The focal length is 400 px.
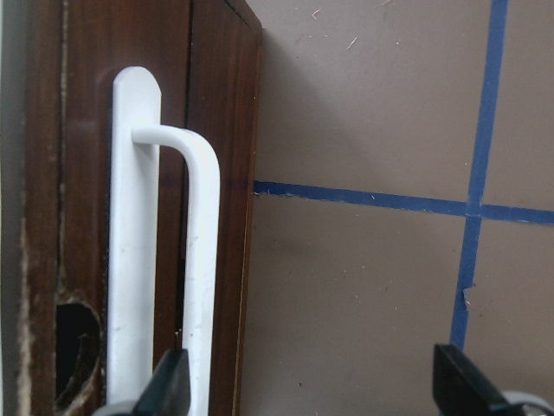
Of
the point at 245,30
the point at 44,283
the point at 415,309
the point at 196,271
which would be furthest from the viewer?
the point at 415,309

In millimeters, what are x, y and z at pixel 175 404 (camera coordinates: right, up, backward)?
(-33, -62, -125)

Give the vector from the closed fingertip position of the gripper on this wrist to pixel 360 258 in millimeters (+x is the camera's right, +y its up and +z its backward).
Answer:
(47, 21, -137)

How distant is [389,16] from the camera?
0.915 ft

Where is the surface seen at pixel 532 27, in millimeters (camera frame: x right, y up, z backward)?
(162, 115, -257)

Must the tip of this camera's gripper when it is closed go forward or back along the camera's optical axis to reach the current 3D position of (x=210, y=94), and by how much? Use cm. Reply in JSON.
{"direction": "forward", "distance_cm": 6.0}

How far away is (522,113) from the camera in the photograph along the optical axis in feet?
0.86

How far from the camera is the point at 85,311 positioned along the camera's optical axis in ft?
0.47

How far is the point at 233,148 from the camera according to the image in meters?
0.26

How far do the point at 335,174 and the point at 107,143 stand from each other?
18.5 centimetres

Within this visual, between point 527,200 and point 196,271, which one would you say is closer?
point 196,271

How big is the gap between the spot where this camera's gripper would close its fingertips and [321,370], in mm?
167

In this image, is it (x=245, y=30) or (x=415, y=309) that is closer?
(x=245, y=30)

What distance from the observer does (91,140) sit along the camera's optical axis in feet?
0.44

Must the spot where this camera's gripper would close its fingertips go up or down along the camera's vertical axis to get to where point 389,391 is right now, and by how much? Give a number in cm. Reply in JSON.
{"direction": "down", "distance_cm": 7.9}

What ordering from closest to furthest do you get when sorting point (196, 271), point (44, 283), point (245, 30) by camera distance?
point (44, 283), point (196, 271), point (245, 30)

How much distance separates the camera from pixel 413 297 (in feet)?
0.95

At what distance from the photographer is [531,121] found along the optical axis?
0.26 m

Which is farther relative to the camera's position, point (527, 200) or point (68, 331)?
point (527, 200)

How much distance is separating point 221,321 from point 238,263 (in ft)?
0.14

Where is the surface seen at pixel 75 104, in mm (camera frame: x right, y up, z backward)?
(-65, 32, -126)

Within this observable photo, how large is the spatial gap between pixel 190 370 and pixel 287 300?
164 mm

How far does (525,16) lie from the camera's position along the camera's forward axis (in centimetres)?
25.7

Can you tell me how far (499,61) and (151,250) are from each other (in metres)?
0.25

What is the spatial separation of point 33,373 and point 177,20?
148 millimetres

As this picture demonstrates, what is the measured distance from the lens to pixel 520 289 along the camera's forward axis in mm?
270

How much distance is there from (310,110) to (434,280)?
0.15 metres
